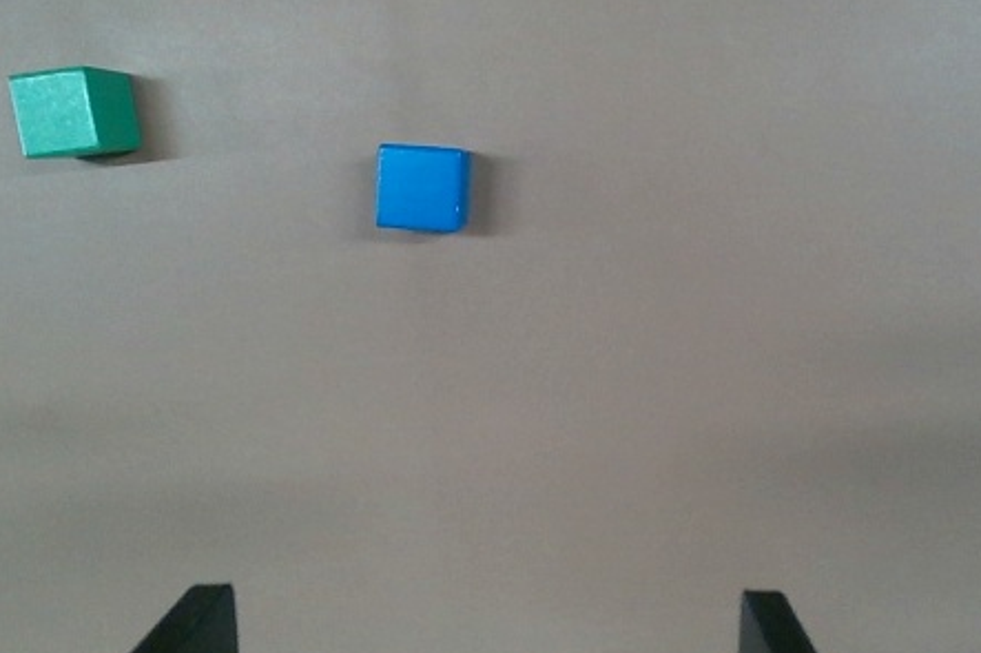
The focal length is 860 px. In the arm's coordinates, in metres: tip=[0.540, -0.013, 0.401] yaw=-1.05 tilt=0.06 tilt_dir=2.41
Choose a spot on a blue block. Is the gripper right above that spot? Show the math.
Blue block: at (424, 180)
Where the gripper would land: (569, 307)
Offset right in the image ≈ -0.083 m
Offset up in the image ≈ 0.083 m
Image right, in the arm's axes = (cos(yaw), sin(yaw)) = (cos(-1.05), sin(-1.05)) = (0.498, -0.867)
Image up, in the arm's axes = (-sin(yaw), cos(yaw)) = (0.867, 0.498)
Move = offset right × image right + offset up × image up = -0.083 × (0.498, -0.867) + 0.083 × (0.867, 0.498) = (0.031, 0.113) m
New position = tip + move = (0.540, -0.013) + (0.031, 0.113) = (0.571, 0.100) m
Distance to move = √(0.031² + 0.113²) = 0.117 m
Lined up (within 0.02 m)? 0.117 ≥ 0.02, so no
